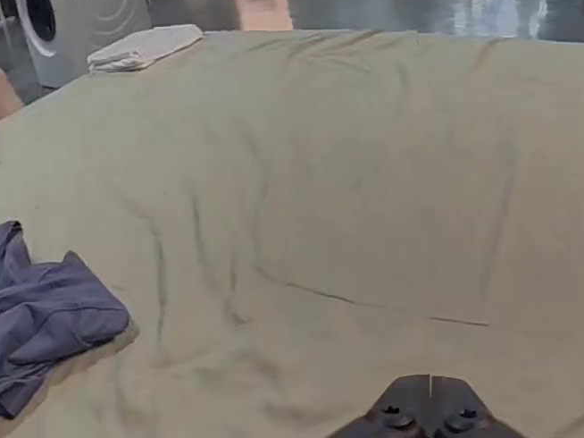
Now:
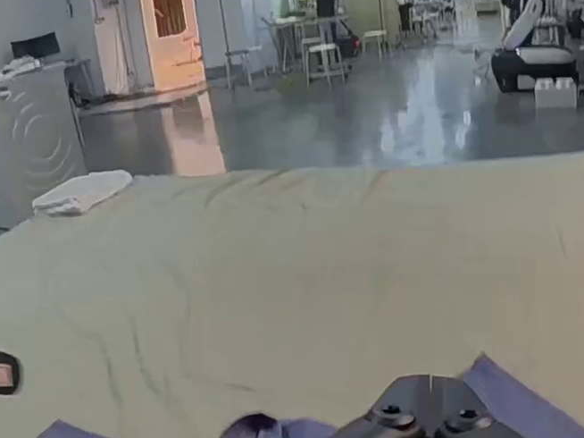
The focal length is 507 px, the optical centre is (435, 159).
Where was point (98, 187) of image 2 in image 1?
[163, 41]
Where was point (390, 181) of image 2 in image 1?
[503, 53]
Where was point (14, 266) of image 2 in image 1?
[59, 127]
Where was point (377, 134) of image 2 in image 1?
[452, 12]
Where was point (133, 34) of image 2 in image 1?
out of view
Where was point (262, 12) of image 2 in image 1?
out of view
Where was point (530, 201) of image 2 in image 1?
out of view
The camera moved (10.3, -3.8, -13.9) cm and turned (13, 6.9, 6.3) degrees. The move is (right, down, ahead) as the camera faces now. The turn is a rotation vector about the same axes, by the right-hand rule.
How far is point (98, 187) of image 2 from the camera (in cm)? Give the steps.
Match in image 1: (163, 41)
Lens distortion: too large to triangulate
Depth ≈ 122.9 cm
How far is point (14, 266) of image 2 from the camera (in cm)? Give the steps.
Match in image 1: (59, 127)
Lens distortion: too large to triangulate
Depth ≈ 81.9 cm
